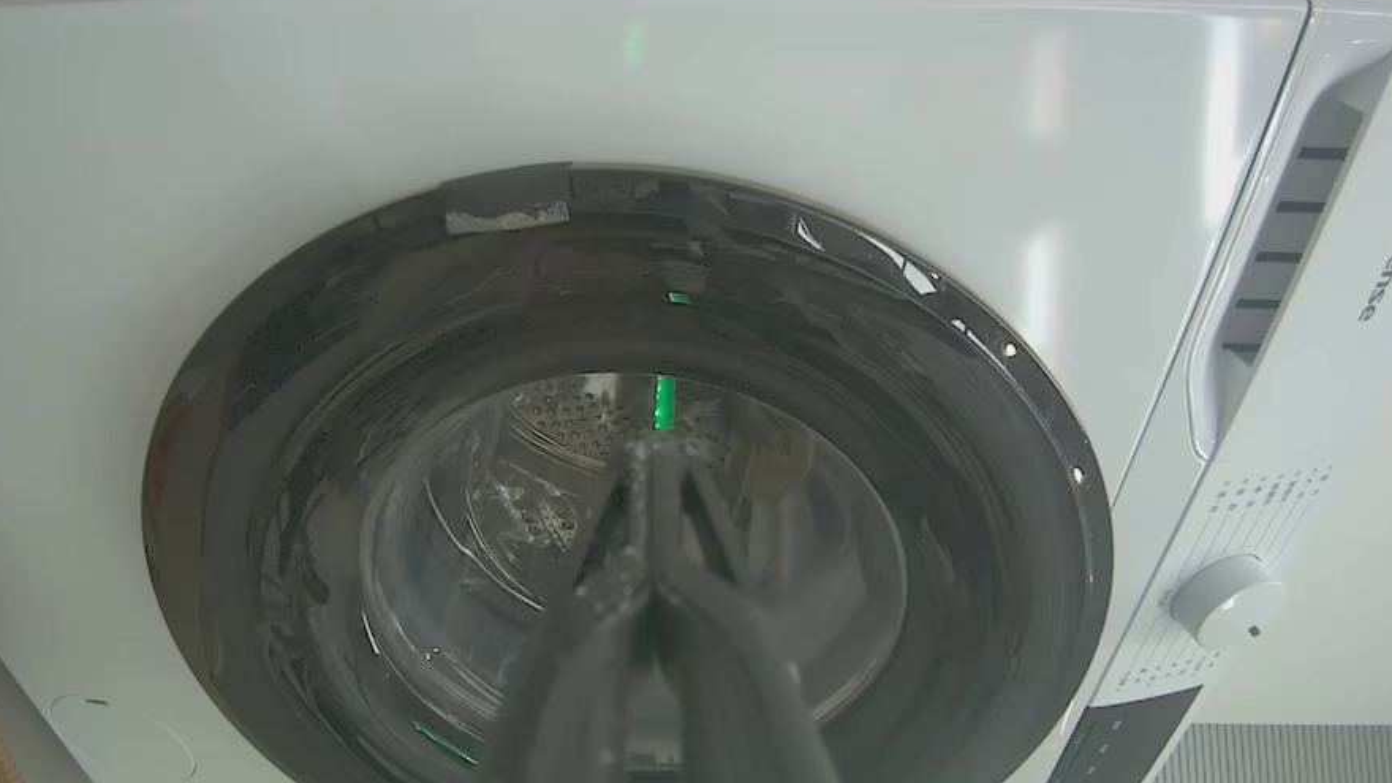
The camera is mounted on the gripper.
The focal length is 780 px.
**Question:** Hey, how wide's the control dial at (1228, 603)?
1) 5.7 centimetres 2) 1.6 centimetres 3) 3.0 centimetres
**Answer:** 1)

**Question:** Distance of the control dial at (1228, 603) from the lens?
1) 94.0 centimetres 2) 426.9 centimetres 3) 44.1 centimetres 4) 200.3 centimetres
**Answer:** 3)

